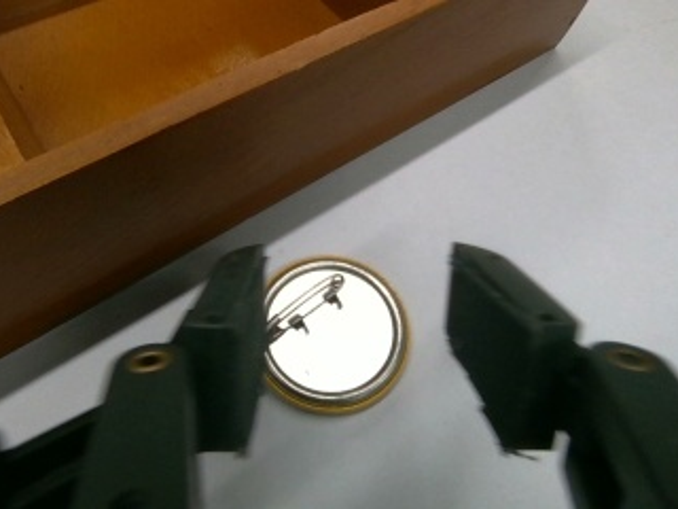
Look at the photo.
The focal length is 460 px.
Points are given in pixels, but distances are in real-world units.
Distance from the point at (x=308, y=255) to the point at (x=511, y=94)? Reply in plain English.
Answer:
Estimated: 4.2 in.
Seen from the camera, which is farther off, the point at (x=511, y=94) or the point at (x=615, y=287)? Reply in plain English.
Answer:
The point at (x=511, y=94), it's more distant.
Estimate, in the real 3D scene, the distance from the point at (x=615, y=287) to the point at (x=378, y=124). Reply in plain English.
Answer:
It comes to 3.5 in.
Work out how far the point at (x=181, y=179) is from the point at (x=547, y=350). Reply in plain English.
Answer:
Looks like 3.3 in.
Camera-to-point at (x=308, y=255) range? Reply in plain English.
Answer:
Roughly 5.5 in.
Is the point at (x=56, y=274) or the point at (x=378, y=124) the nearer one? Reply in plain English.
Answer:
That would be the point at (x=56, y=274).
